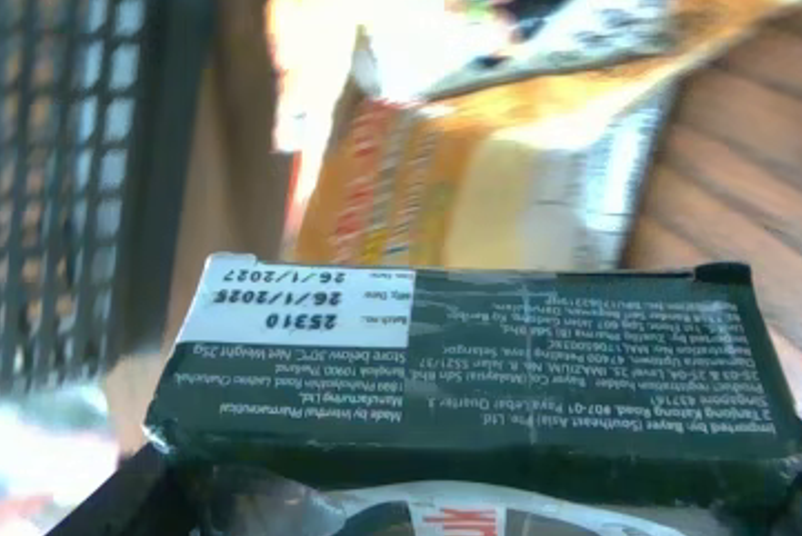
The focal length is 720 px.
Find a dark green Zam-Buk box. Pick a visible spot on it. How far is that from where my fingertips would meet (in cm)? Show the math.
Where the fingertips would meet: pixel (436, 446), depth ≈ 9.5 cm
Dark green Zam-Buk box: pixel (585, 388), depth ≈ 7.1 cm
Ahead = object depth − fingertip depth = 7.1 − 9.5 = -2.4 cm
Right of the fingertips ≈ 1.5 cm
Down from the fingertips ≈ -1.4 cm
Straight-line distance = √(ahead² + right² + down²) = √((-2.4)² + 1.5² + (-1.4)²) = 3.2 cm
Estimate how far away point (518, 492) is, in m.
0.069
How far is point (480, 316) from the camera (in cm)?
7.9
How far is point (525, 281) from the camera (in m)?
0.083
